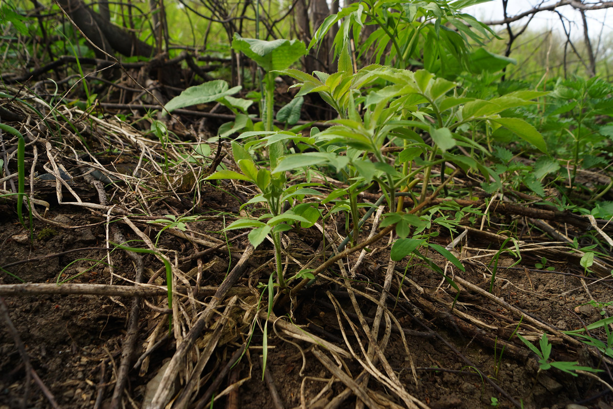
Planning a pinch grasp on the green stem at (269, 100): how wide is it, in mm?
Answer:
17
Of the two, the small seedling at (553, 364) and the green stem at (269, 100), which one is farther back?
Answer:
green stem
Which one is farther, camera-wise: the young elderberry plant at (273, 203) or the green plant at (270, 65)?
Answer:
green plant
What's the real length of the young elderberry plant at (273, 203), longest dimension, in mm?
Answer:
152
